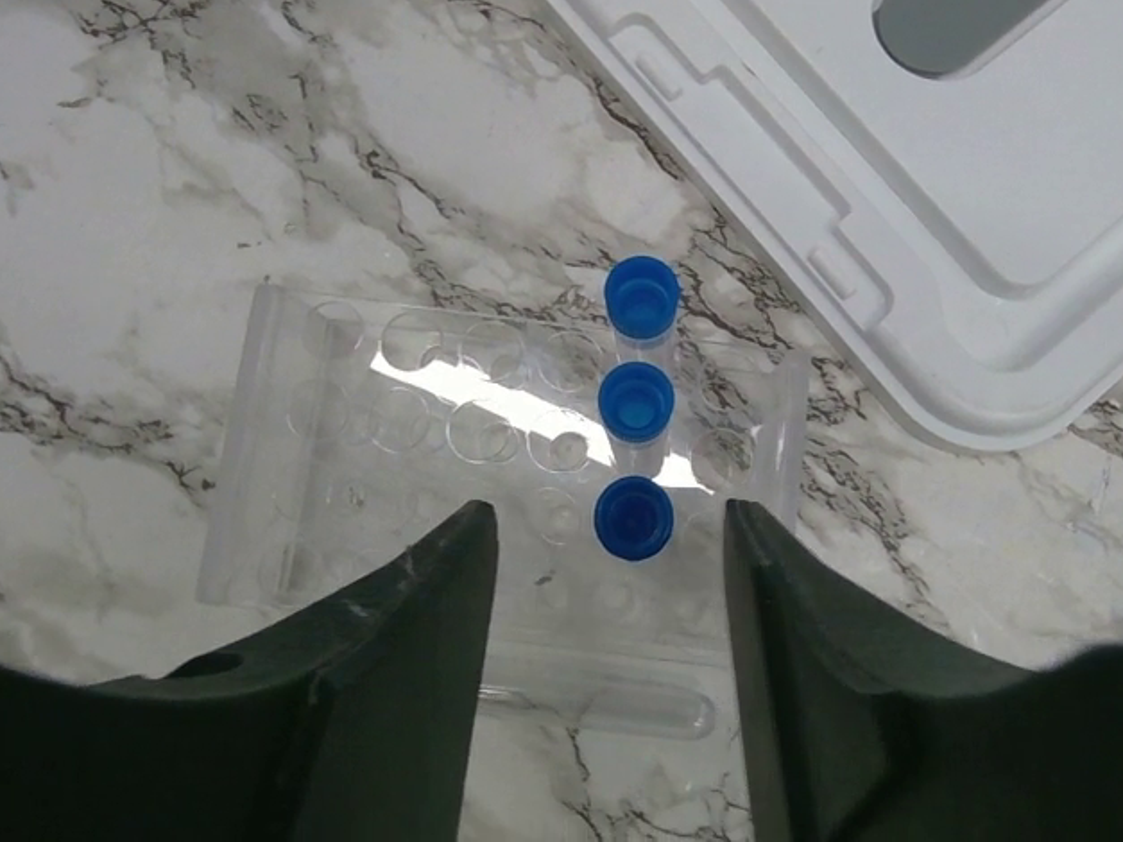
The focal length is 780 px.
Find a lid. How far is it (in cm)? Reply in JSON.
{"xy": [631, 518], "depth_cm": 12.7}
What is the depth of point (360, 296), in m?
0.22
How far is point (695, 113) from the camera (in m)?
0.21
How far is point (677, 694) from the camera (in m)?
0.21
